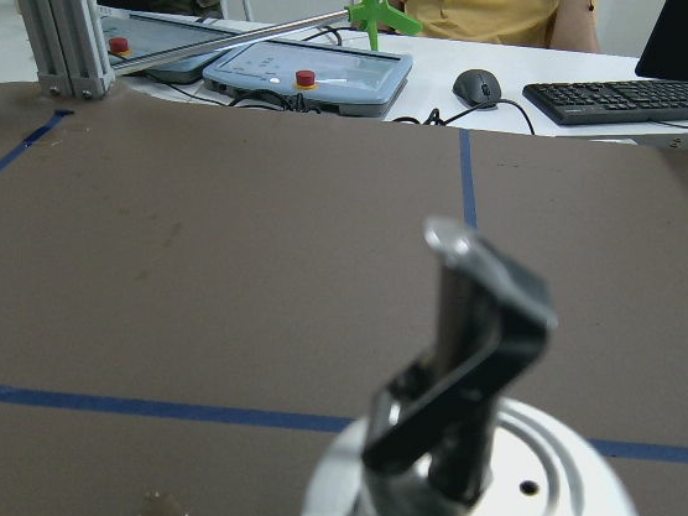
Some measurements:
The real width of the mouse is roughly 7.0 cm.
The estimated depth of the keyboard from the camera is 92.8 cm.
